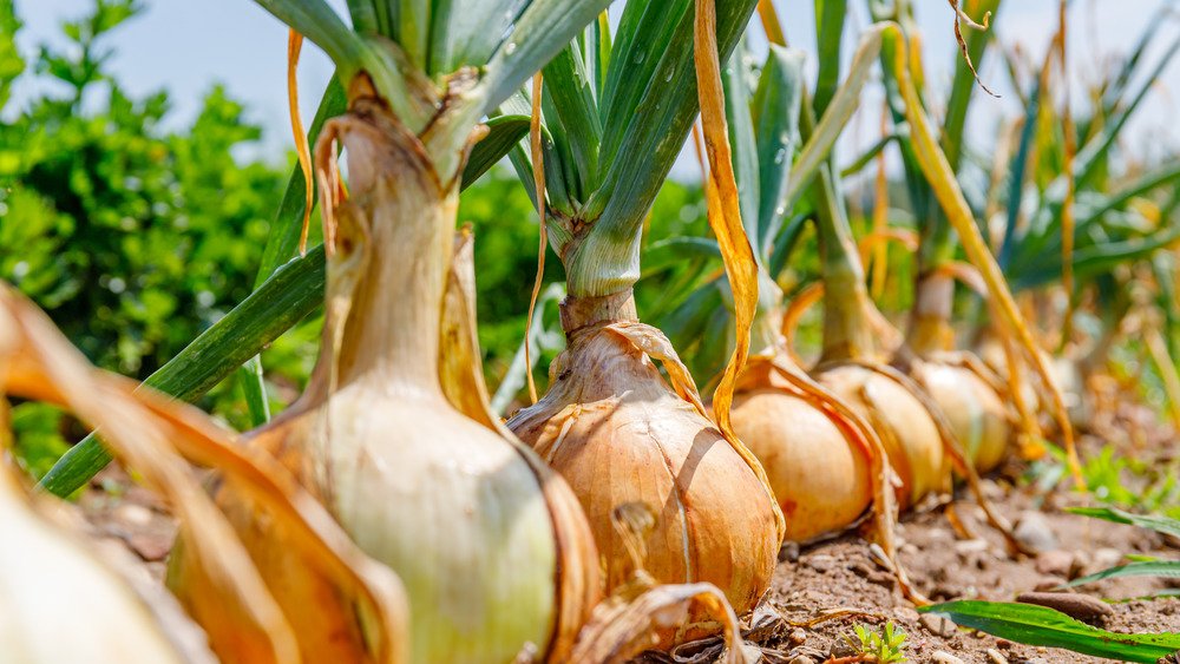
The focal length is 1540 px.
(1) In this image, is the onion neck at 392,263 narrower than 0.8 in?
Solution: no
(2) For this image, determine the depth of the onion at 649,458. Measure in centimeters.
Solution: 47.3 cm
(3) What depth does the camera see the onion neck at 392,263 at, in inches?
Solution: 15.8 in
